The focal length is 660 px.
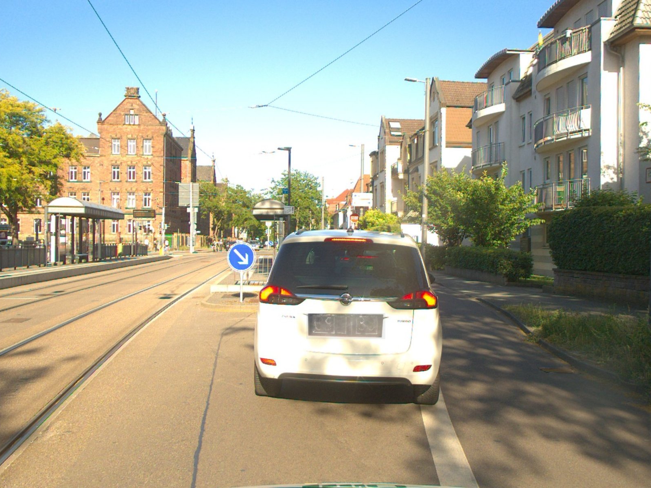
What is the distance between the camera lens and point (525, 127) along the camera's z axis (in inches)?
1340

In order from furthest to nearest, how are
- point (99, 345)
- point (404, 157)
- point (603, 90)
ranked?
1. point (404, 157)
2. point (603, 90)
3. point (99, 345)

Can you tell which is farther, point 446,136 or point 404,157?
point 404,157

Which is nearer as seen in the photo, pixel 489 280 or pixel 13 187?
pixel 489 280

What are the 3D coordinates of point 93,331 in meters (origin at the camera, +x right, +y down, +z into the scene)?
(-3.95, 1.42, 11.16)

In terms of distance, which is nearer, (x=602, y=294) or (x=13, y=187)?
(x=602, y=294)

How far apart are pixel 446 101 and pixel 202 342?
43.4 metres

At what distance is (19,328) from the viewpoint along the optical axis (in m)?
11.3

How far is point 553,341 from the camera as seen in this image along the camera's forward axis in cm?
1039

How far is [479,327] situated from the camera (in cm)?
1255

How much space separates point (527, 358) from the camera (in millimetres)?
9284

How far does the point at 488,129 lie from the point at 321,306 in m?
34.6

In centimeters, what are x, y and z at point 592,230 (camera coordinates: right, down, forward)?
(683, -34, 1689)

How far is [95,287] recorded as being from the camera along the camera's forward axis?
21.4m

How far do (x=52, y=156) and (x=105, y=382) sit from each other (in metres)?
53.4

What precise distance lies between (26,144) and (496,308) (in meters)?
50.8

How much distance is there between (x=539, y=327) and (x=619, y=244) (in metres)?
5.71

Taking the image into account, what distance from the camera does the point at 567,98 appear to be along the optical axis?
91.9ft

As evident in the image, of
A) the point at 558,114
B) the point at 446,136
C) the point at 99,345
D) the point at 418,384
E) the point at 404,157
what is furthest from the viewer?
the point at 404,157

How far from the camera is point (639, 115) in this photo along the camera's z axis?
23834mm

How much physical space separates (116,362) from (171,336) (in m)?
2.31

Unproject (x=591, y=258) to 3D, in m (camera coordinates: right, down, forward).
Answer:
(6.94, 0.37, 17.20)

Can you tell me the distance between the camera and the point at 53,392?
22.0ft
